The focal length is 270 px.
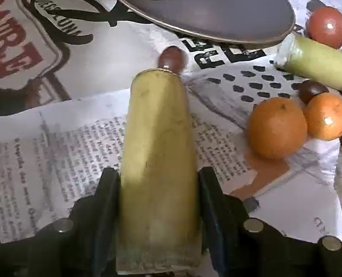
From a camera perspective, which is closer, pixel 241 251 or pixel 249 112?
pixel 241 251

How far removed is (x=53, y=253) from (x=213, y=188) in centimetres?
6.3

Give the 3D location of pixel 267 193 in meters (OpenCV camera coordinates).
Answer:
(0.057, 0.034, 0.148)

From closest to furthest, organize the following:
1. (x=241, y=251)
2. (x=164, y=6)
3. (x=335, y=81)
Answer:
(x=241, y=251) < (x=335, y=81) < (x=164, y=6)

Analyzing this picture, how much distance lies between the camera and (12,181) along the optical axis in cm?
12.3

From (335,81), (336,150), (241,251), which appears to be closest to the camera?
(241,251)

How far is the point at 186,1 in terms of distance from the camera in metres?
0.233

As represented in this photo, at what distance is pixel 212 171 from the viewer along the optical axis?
114 millimetres

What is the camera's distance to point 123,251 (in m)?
0.094

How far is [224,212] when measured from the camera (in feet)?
0.293

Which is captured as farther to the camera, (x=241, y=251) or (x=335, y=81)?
(x=335, y=81)

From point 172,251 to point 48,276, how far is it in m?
0.049

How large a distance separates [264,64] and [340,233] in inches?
5.87

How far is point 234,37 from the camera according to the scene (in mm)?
203

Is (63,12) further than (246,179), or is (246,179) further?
(63,12)

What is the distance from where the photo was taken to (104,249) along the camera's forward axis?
3.17 inches

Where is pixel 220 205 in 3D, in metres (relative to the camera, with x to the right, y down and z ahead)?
(0.018, 0.024, 0.093)

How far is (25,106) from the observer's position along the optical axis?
15.2 cm

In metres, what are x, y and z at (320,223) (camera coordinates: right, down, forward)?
(0.090, 0.054, 0.137)

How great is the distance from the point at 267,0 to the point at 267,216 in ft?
0.768

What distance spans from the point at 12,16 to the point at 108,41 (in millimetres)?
102

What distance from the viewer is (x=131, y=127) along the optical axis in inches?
5.00

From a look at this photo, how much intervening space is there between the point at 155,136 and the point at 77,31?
5.32 inches
